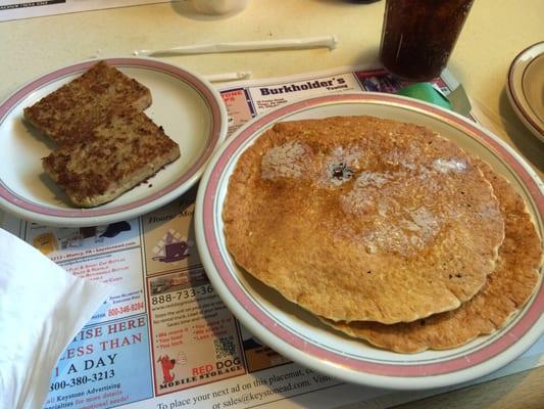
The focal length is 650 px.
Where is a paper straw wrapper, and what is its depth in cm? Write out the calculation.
Pixel: (244, 46)
Edges: (134, 52), (336, 40)
Size in pixels = sqrt((336 - 134)^2 + (52 - 40)^2) = 202 px
Actual size: about 19.0 cm
Depth = focal length * actual size / size in pixels = 650 * 19.0 / 202 = 61.1 cm
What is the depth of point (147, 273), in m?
0.436
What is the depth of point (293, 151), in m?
0.448
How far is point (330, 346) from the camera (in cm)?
36.6
